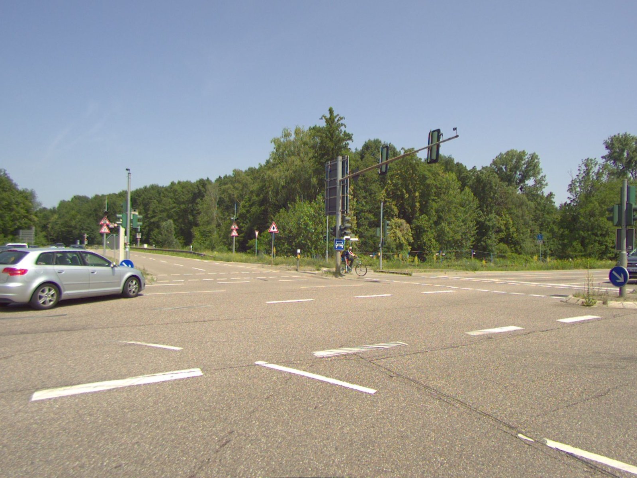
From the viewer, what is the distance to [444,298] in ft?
37.4

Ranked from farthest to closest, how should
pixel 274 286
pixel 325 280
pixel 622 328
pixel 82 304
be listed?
pixel 325 280 > pixel 274 286 > pixel 82 304 > pixel 622 328

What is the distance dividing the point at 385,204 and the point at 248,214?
27346 millimetres

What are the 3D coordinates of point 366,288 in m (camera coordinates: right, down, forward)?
(1.68, 1.70, 13.91)

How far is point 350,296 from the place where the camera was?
11733 mm

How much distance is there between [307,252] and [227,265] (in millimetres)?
16108

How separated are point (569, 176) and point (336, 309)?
6872 centimetres

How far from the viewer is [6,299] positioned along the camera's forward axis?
825 cm

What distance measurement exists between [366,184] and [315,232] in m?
29.1

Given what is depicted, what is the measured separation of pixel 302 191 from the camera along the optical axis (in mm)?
64629

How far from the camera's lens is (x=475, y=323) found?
7.52 metres

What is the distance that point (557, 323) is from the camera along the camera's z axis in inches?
305

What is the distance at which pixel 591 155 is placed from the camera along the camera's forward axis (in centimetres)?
6205

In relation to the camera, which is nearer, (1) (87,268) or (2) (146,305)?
(2) (146,305)

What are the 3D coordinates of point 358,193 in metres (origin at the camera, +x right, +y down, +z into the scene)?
(6.91, -7.45, 67.62)

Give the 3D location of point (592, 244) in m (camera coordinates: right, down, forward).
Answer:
(42.21, 0.78, 61.11)

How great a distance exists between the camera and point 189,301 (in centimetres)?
1025

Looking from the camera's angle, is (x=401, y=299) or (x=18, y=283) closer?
(x=18, y=283)

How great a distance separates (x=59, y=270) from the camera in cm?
937

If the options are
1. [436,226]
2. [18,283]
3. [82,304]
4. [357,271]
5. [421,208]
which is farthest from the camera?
[436,226]

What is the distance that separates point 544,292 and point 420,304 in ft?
19.2

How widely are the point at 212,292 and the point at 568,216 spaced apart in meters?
70.7

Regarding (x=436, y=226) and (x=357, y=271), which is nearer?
(x=357, y=271)
